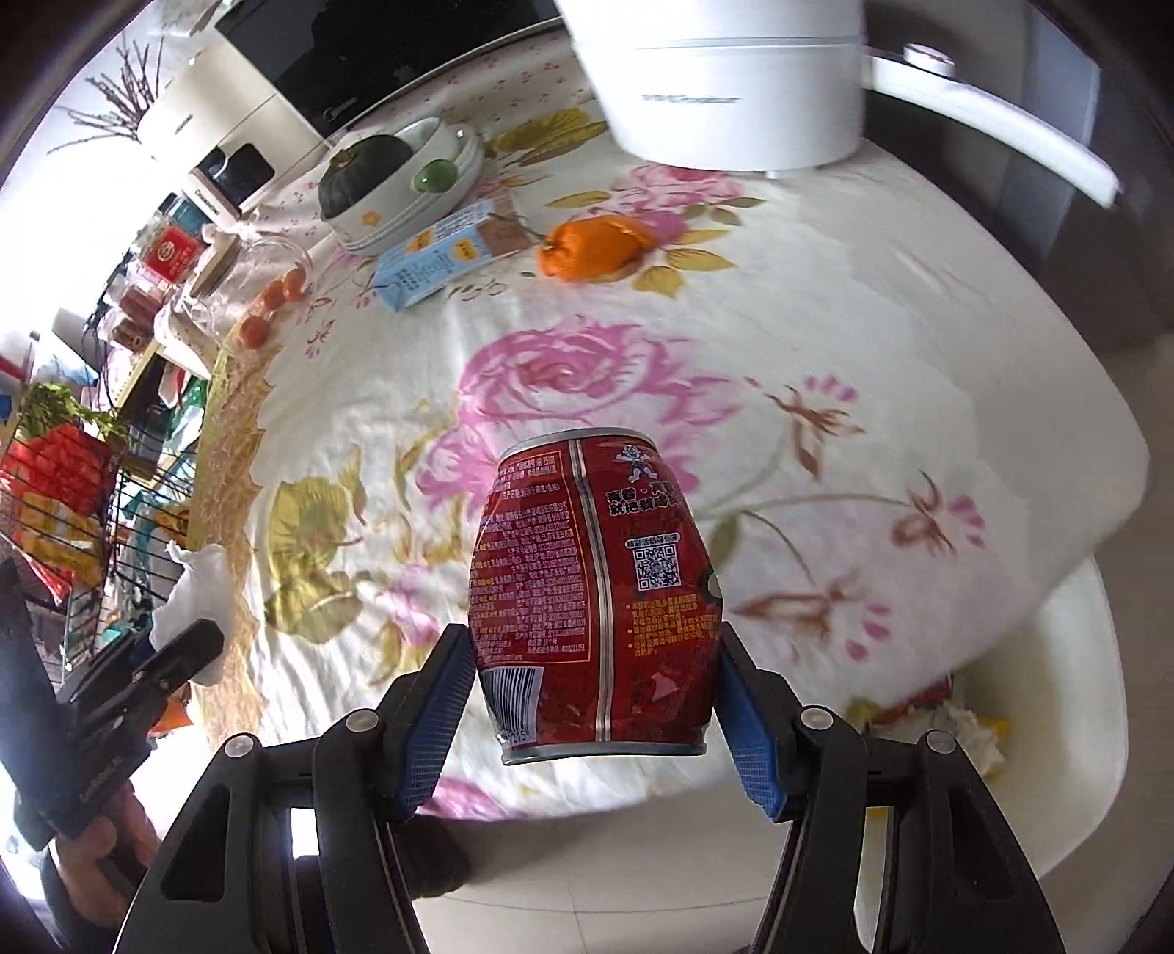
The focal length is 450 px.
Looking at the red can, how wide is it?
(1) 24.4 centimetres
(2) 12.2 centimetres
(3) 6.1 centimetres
3
